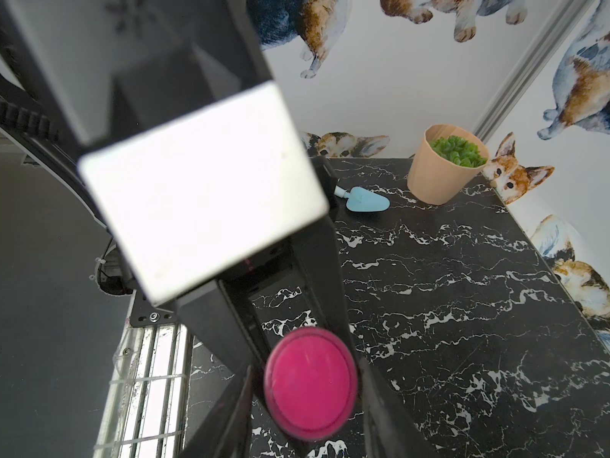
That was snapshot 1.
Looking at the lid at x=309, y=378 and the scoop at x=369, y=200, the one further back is the scoop.
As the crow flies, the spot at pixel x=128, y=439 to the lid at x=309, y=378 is 353 millimetres.
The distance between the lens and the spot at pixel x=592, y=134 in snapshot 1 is 480 millimetres.
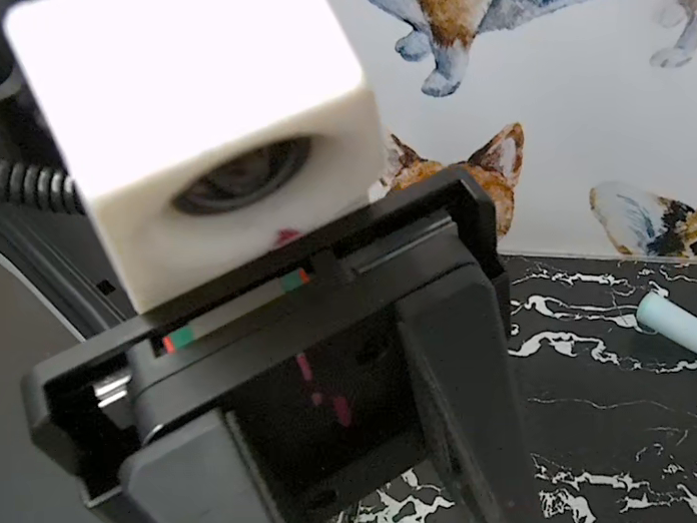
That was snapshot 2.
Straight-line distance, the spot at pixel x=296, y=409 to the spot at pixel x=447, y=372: 32 millimetres.
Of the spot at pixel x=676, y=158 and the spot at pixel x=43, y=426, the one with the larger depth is the spot at pixel x=676, y=158.
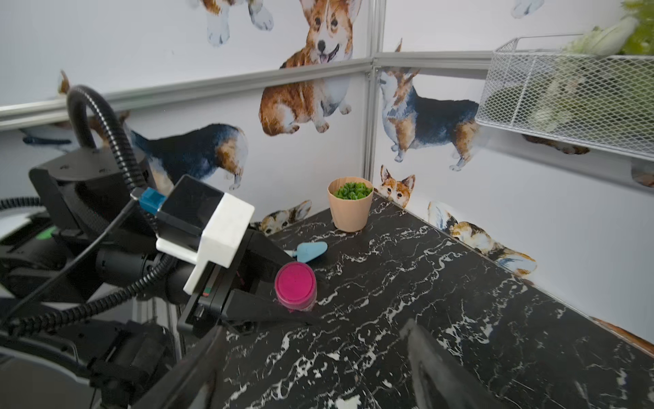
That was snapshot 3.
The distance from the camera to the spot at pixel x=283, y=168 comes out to 702 millimetres.
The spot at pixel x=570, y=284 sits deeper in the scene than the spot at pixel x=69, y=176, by 346 millimetres.
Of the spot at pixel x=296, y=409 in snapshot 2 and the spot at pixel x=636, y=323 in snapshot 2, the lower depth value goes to the spot at pixel x=296, y=409 in snapshot 2.
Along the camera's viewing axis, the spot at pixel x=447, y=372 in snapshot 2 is 127 millimetres out.
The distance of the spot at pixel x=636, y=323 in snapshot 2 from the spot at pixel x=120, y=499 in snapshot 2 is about 470 millimetres.
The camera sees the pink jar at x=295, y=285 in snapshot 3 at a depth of 175 millimetres.
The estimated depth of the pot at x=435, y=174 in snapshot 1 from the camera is 515 millimetres.
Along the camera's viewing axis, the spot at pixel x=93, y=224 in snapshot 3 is 161 millimetres out.
